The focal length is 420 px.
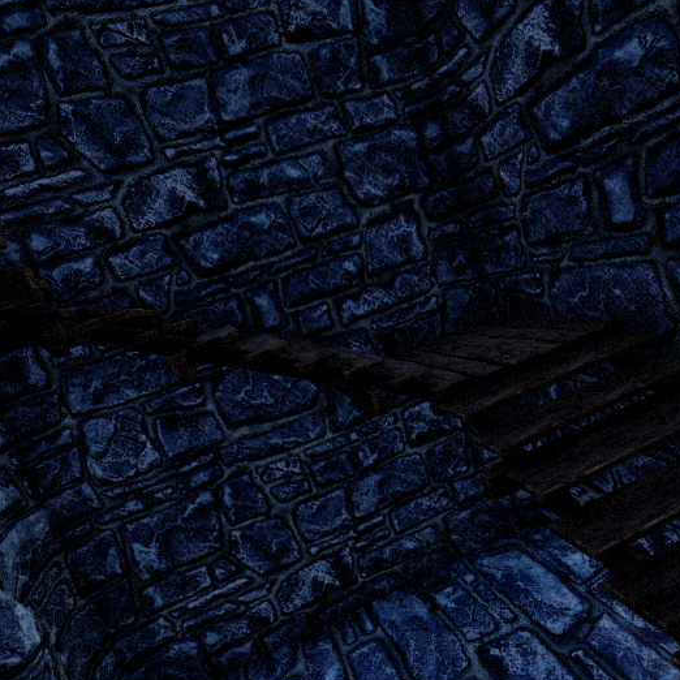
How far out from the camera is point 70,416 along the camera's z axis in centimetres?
437

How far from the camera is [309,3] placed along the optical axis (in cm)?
490

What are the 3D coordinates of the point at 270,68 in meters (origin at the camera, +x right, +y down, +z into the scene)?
(-0.80, -3.03, 4.81)

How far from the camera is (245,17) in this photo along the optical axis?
15.4ft

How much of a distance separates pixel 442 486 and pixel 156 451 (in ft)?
12.5

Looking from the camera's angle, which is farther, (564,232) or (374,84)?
(374,84)

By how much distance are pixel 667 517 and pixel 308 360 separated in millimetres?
2395

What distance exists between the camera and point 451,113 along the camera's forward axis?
17.1 ft

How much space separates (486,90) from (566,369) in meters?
3.15

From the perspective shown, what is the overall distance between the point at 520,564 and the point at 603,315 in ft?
11.5

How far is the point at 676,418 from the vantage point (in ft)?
9.82

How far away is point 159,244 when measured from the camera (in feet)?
15.0

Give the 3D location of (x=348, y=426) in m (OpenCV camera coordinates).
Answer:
(0.09, 1.13, 5.35)

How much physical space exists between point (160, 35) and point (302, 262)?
2.76 metres

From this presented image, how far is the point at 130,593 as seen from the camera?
15.3 feet

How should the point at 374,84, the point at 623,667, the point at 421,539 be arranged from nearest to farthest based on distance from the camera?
the point at 623,667
the point at 374,84
the point at 421,539

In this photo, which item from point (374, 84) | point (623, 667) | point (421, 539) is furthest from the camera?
point (421, 539)

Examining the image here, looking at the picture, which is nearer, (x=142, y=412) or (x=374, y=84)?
(x=142, y=412)

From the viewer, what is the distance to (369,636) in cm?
509

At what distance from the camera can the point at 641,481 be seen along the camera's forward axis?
2785mm

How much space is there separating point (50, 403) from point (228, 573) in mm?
2941

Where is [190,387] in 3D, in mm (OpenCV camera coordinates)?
(-1757, 565, 4737)

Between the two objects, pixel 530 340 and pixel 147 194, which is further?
pixel 147 194
